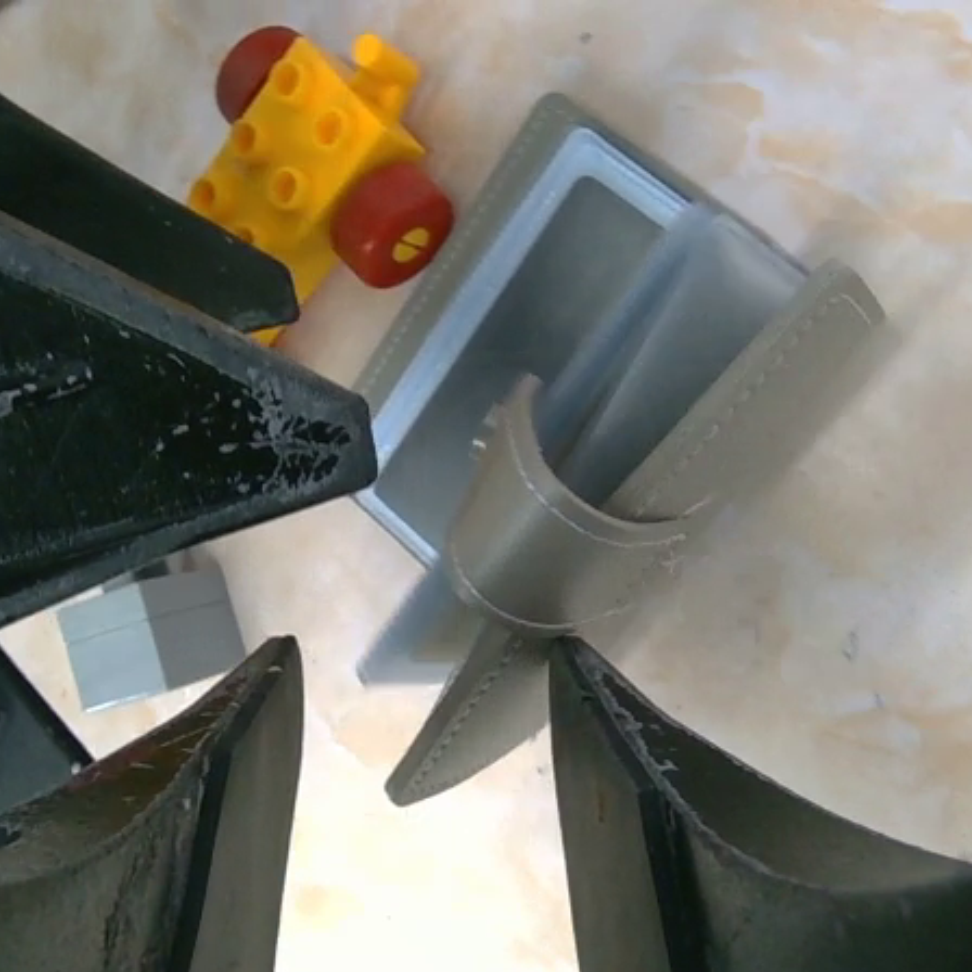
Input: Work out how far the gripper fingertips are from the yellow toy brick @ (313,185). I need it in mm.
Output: I estimate 112 mm.
